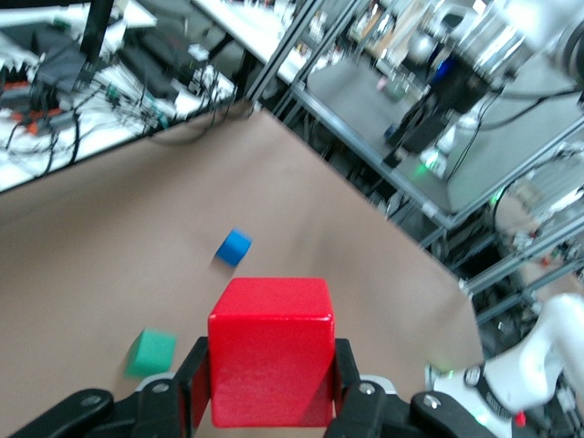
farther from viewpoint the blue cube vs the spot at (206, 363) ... the blue cube
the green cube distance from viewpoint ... 49.6 cm
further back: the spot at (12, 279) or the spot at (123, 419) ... the spot at (12, 279)
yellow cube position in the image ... yellow cube not visible
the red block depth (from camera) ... 14.1 cm
